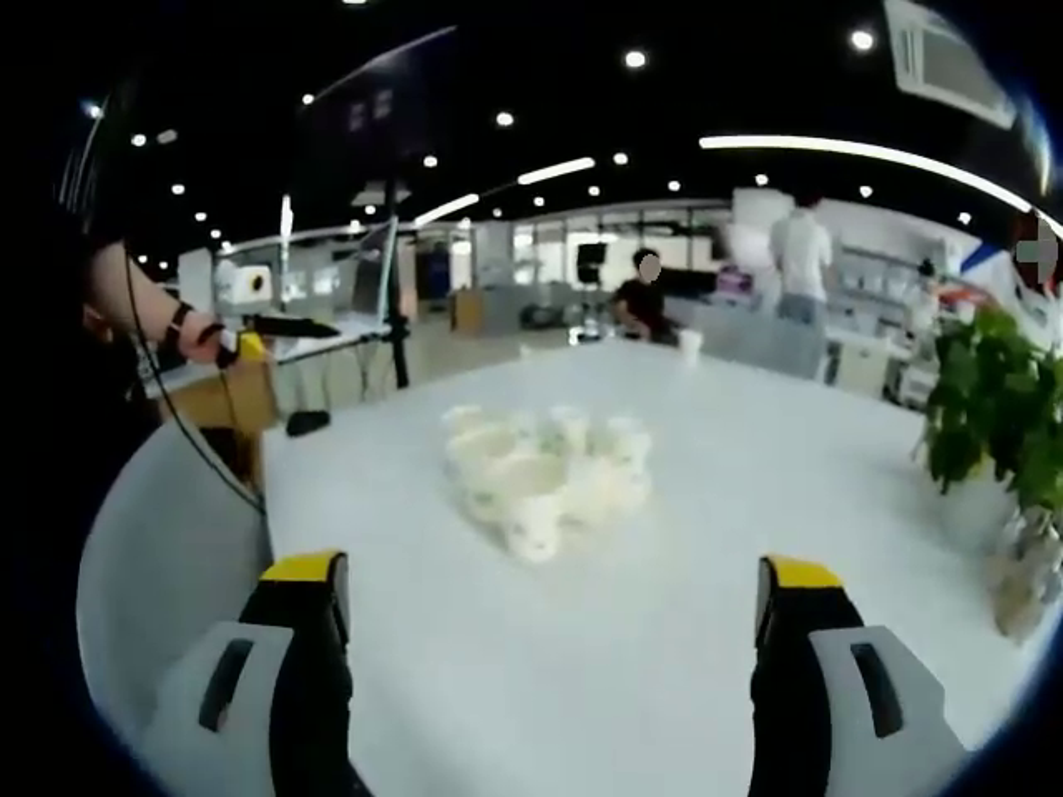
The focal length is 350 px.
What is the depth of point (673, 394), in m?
0.727
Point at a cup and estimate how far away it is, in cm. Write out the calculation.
Position in the image: (533, 480)
Edge pixels: (528, 453), (536, 561)
Size in pixels = √((536 - 528)² + (561 - 453)²) = 108 px
Actual size ≈ 10.5 cm
Distance from the camera = focal length × actual size / size in pixels = 350 × 10.5 / 108 = 34.0 cm
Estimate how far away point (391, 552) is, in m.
0.303
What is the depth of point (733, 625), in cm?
21.4
